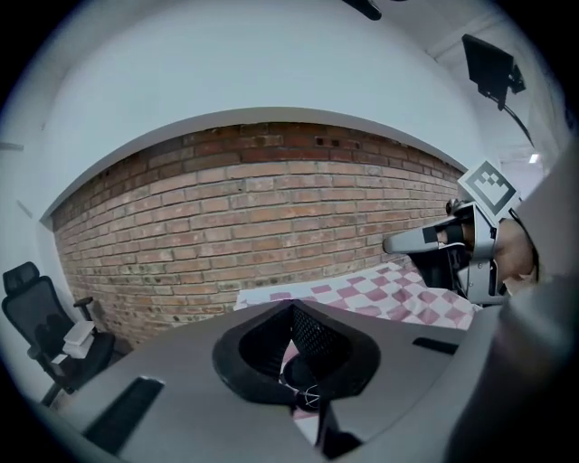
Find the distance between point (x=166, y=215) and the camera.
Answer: about 17.8 in
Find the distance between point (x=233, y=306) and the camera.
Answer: about 22.5 in
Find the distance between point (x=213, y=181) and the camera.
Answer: about 18.5 in
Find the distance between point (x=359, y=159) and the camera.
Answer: about 21.9 in
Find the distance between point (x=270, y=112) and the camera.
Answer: about 14.2 in
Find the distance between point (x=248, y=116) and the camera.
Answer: about 14.3 in
